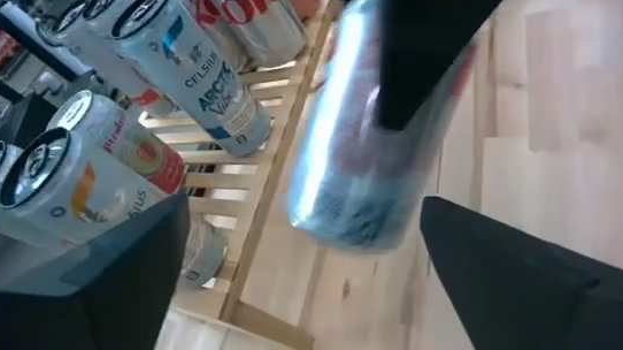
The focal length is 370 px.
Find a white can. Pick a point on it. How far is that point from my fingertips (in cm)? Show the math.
Where the fingertips would meet: pixel (306, 211), depth ≈ 11.0 cm
White can: pixel (91, 115), depth ≈ 30.6 cm
Ahead = object depth − fingertip depth = 30.6 − 11.0 = 19.6 cm
Right of the fingertips ≈ -15.9 cm
Down from the fingertips ≈ -4.4 cm
Straight-line distance = √(ahead² + right² + down²) = √(19.6² + (-15.9)² + (-4.4)²) = 25.6 cm
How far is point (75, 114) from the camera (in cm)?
31.6
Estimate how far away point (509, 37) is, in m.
0.485
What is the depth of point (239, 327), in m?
0.295
